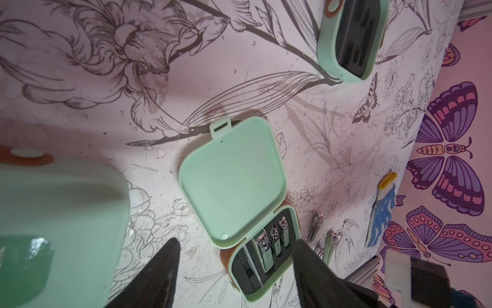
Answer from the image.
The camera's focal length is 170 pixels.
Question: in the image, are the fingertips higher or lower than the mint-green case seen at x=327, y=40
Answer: The fingertips are lower in the image.

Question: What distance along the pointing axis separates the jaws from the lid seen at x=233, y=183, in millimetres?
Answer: It's 86 millimetres.

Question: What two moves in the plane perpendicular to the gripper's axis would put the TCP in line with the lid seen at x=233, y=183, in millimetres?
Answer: Go 5 millimetres left and 23 millimetres down.

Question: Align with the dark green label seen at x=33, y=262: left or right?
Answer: Left, I think.

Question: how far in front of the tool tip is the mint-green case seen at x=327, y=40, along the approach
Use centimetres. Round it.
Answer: 16 centimetres.

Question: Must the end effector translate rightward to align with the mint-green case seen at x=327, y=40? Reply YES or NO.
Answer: YES

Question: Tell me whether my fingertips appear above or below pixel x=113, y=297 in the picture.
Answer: In the picture, the fingertips are above pixel x=113, y=297.

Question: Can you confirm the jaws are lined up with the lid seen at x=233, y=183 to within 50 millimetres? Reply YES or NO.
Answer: YES

